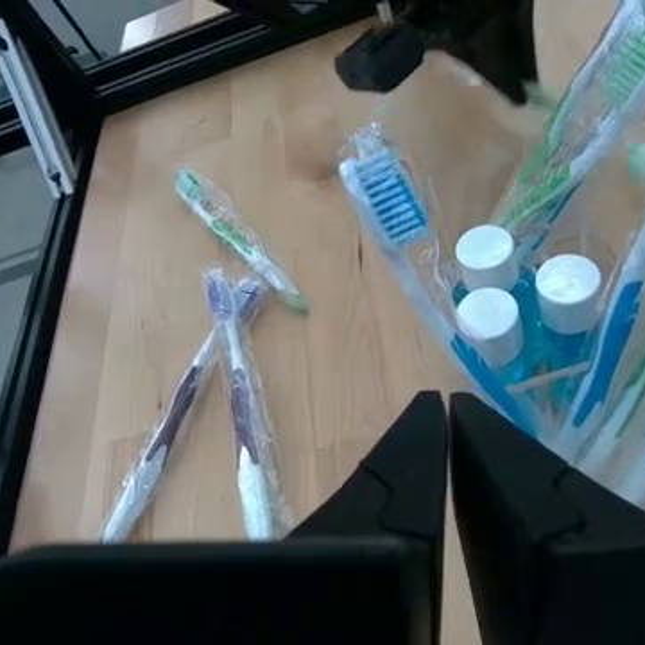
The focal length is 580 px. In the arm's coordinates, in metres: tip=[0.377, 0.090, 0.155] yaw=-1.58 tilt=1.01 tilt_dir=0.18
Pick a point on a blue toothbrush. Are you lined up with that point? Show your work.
Blue toothbrush: at (377, 185)
Going straight down, the gripper lands at: (538, 590)
Offset right in the picture ≈ -0.019 m
Offset up in the picture ≈ 0.076 m
Picture right, in the arm's axes = (cos(yaw), sin(yaw)) = (cos(-1.58), sin(-1.58)) = (-0.009, -1.000)
Picture up, in the arm's axes = (-sin(yaw), cos(yaw)) = (1.000, -0.009)
Move = offset right * picture right + offset up * picture up = -0.019 * (-0.009, -1.000) + 0.076 * (1.000, -0.009) = (0.076, 0.018) m
New position = tip + move = (0.377, 0.090) + (0.076, 0.018) = (0.453, 0.108) m
Distance to move = sqrt(0.076^2 + 0.018^2) = 0.078 m
Lined up (within 0.02 m)? 0.078 >= 0.02, so no
